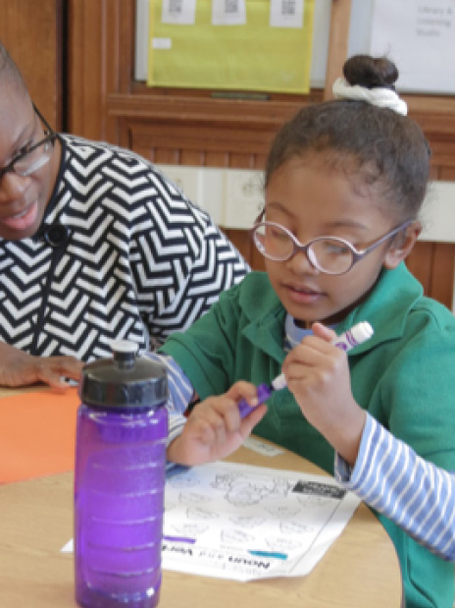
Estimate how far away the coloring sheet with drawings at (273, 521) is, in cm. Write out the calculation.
Edge pixels: (166, 481), (358, 506)
Actual span ≈ 18.8 cm
Span in pixels = √((358 - 166)² + (506 - 481)²) = 194 px
Focal length ≈ 1080 px
Distance = focal length · actual span / span in pixels = 1080 · 18.8 / 194 = 104.7 cm
